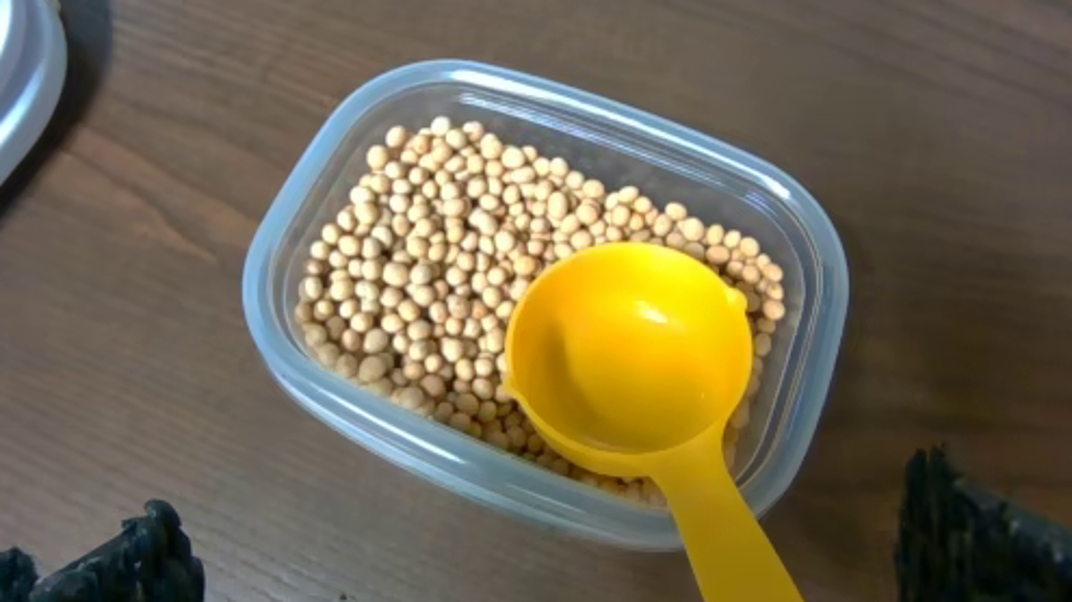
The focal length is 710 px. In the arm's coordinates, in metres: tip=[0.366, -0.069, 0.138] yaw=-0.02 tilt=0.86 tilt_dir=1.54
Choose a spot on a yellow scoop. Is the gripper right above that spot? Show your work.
Yellow scoop: pixel (659, 397)
Going straight down, the gripper lands at: (516, 600)
Offset right in the picture ≈ 0.041 m
Offset up in the picture ≈ 0.054 m
Picture right, in the arm's axes = (cos(yaw), sin(yaw)) = (cos(-0.02), sin(-0.02)) = (1.000, -0.020)
Picture up, in the arm's axes = (-sin(yaw), cos(yaw)) = (0.020, 1.000)
Move = offset right * picture right + offset up * picture up = 0.041 * (1.000, -0.020) + 0.054 * (0.020, 1.000) = (0.042, 0.053) m
New position = tip + move = (0.366, -0.069) + (0.042, 0.053) = (0.408, -0.016) m
Length of the move = sqrt(0.042^2 + 0.053^2) = 0.068 m
Lined up (within 0.02 m)? 0.068 >= 0.02, so no
